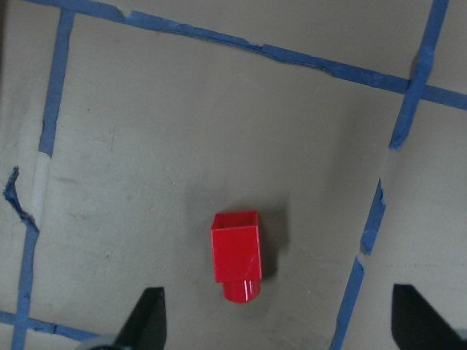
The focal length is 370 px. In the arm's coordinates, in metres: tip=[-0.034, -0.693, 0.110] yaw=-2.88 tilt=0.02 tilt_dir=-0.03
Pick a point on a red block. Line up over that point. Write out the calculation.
Red block: at (234, 232)
Going straight down, the gripper lands at: (268, 224)
Error right in the image ≈ -0.023 m
Error up in the image ≈ 0.004 m
Image right, in the arm's axes = (cos(yaw), sin(yaw)) = (cos(-2.88), sin(-2.88)) = (-0.966, -0.259)
Image up, in the arm's axes = (-sin(yaw), cos(yaw)) = (0.259, -0.966)
Move = error right × image right + error up × image up = -0.023 × (-0.966, -0.259) + 0.004 × (0.259, -0.966) = (0.023, 0.002) m
Target = tip + move = (-0.034, -0.693) + (0.023, 0.002) = (-0.011, -0.691) m
Length of the move = √(0.023² + 0.002²) = 0.023 m
Lined up to begin with (within 0.02 m)? 0.023 ≥ 0.02, so no
